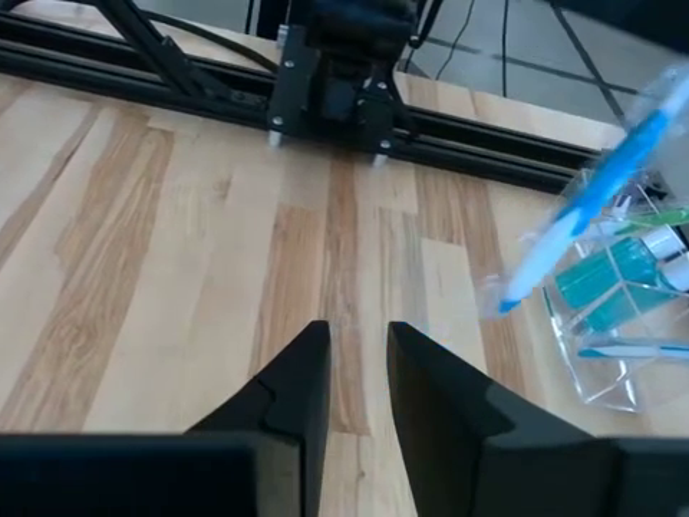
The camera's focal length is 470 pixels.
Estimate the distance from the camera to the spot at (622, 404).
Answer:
0.369 m.
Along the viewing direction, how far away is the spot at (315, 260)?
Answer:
0.378 m.
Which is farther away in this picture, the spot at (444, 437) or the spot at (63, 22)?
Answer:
The spot at (63, 22).
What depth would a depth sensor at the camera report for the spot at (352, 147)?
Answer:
0.457 m.
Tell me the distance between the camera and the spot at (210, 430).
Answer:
0.059 m.
